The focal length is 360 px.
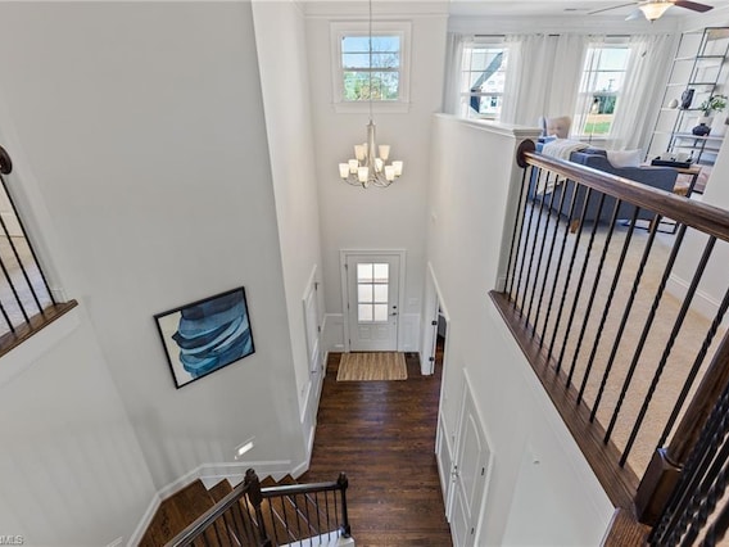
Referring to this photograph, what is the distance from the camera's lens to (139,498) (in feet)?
10.9

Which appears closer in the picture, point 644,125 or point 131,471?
point 131,471

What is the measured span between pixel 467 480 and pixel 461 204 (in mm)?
2439

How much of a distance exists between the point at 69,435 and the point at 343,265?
3.92 meters

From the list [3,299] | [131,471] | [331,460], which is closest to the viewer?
[3,299]

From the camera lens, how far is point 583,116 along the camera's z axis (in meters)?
6.73

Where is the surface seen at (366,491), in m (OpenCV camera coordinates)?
(0.03, 2.49, 4.15)

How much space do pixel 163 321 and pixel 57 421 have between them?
2.97ft

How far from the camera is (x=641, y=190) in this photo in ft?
3.61

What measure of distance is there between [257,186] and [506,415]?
2450 millimetres

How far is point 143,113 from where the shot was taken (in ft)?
8.35

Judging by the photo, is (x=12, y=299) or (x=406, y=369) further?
(x=406, y=369)

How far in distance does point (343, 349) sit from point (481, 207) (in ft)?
14.7

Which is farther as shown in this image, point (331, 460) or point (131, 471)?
point (331, 460)

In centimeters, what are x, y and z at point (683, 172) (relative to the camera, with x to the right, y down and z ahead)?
(349, -110, 381)

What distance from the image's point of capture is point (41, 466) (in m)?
2.39

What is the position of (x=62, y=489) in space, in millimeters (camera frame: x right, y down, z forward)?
(-2046, 1470, 2550)

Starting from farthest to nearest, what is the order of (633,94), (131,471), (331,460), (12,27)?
(633,94) > (331,460) > (131,471) > (12,27)

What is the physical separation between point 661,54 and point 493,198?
22.4 feet

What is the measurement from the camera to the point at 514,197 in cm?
211

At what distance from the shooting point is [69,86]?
2.36m

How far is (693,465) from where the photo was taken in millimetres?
848

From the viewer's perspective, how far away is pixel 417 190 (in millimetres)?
5358
